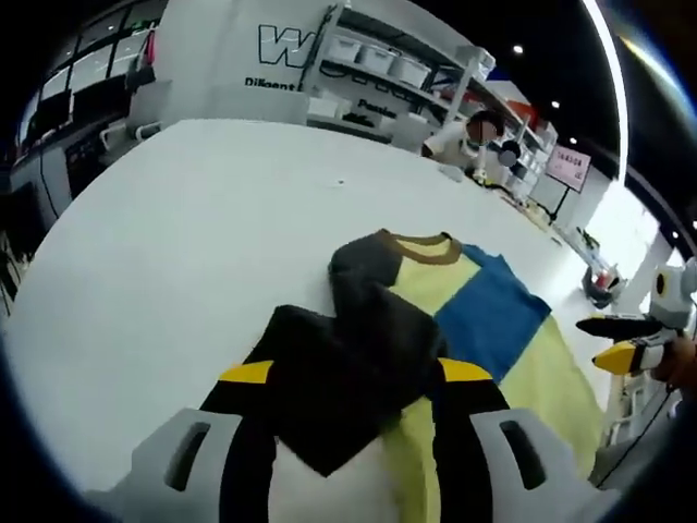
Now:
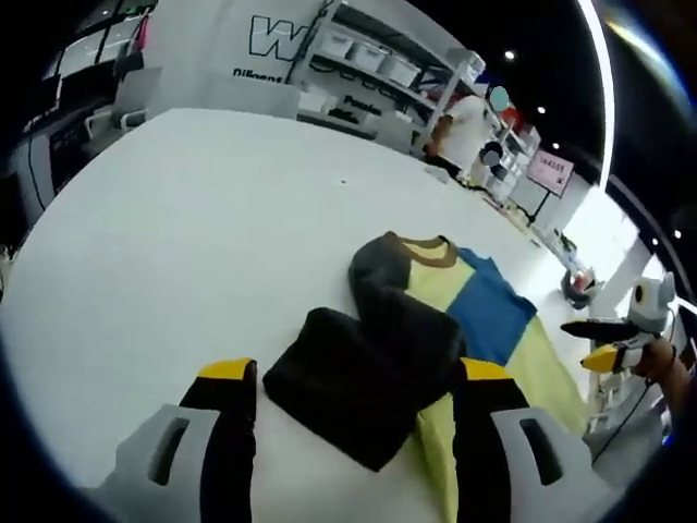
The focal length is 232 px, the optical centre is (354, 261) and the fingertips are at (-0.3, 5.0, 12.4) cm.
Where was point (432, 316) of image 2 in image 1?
[412, 314]
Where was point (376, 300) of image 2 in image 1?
[353, 297]
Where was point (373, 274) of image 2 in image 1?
[351, 270]
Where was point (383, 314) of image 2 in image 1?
[360, 311]
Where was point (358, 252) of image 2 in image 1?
[341, 248]
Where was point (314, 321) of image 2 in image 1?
[280, 319]
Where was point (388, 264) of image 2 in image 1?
[373, 260]
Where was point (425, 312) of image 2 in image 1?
[405, 309]
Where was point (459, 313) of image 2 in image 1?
[456, 312]
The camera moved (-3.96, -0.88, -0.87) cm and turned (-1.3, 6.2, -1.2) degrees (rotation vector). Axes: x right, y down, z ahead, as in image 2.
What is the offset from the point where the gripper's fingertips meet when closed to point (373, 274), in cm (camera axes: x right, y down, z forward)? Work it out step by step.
Match in image 1: (351, 270)
Lens distortion: small
Corrected for the turn = (351, 270) rotated by (1.3, -6.2, 1.2) degrees = (326, 264)
Disparity in x = 326 - 373 = -47 px
Pixels from centre = 326 - 354 = -28 px
Depth = (focal length * move right - pixels from centre * move ahead) / disparity = (232 * (-3.96) - (-28) * (-0.87)) / (-47) = (-918.72 - 24.36) / (-47) = -943.08 / (-47) = 20.1 cm
Right of the camera = (x - centre x) * depth / focal length = (373 - 354) * 20.1 / 232 = 1.6 cm
Down from the camera = (y - centre y) * depth / focal length = (274 - 261) * 20.1 / 232 = 1.1 cm
From the fingertips = (right, down, depth) - fingertips = (1.6, 1.1, 20.1) - (-0.3, 5.0, 12.4) = (1.9, -3.9, 7.7) cm
Is that point where the fingertips would close? no
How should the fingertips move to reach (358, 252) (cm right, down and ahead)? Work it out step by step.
Match in image 1: (341, 248)
Lens distortion: small
Corrected for the turn = (341, 248) rotated by (1.3, -6.2, 1.2) degrees = (316, 242)
Disparity in x = 316 - 358 = -42 px
Pixels from centre = 316 - 354 = -38 px
Depth = (focal length * move right - pixels from centre * move ahead) / disparity = (232 * (-3.96) - (-38) * (-0.87)) / (-42) = (-918.72 - 33.06) / (-42) = -951.78 / (-42) = 22.7 cm
Right of the camera = (x - centre x) * depth / focal length = (358 - 354) * 22.7 / 232 = 0.4 cm
Down from the camera = (y - centre y) * depth / focal length = (252 - 261) * 22.7 / 232 = -0.9 cm
From the fingertips = (right, down, depth) - fingertips = (0.4, -0.9, 22.7) - (-0.3, 5.0, 12.4) = (0.7, -5.9, 10.3) cm
Is that point where the fingertips would close? no
